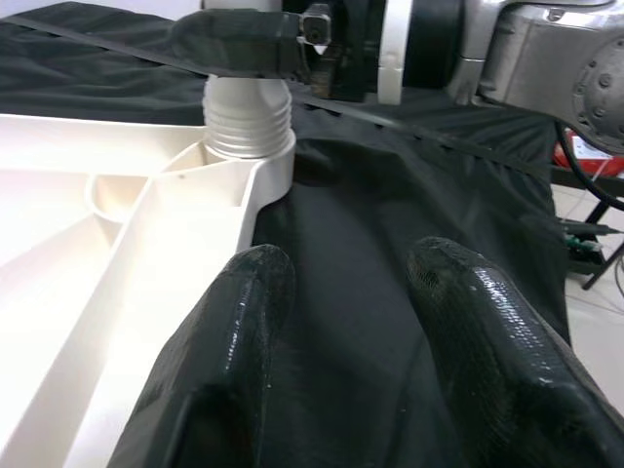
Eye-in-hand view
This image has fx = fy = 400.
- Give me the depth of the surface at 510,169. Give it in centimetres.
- about 32.6 cm
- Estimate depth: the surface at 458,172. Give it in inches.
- about 12.4 in
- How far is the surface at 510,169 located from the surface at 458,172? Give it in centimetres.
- about 4.7 cm
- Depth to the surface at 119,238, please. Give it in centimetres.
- about 17.5 cm
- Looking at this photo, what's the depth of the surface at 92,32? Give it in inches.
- about 19.6 in
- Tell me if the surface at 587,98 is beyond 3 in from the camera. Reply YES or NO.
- YES
